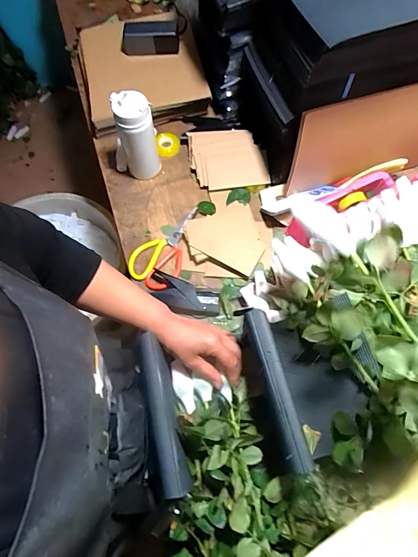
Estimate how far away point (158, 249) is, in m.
0.77
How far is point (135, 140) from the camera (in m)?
0.74
